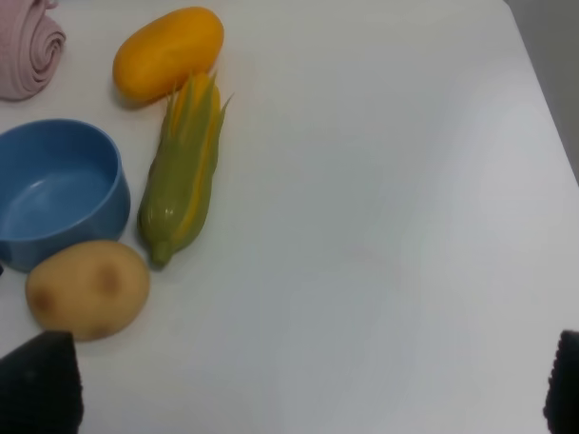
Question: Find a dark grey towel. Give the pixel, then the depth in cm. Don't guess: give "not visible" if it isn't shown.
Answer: not visible

Question: Give the pixel coordinates of a blue bowl. Don't guess: give "not visible" if it isn't shown.
Answer: (57,190)

Question: Point to a toy corn cob. Don't guess: give "not visible" if it isn't shown.
Answer: (183,171)

Question: Estimate the distance from the fingertips to the potato at (88,288). Give it in cm. Roughly is fine. Don't guess: give "not visible" if it isn't shown.
Answer: 27 cm

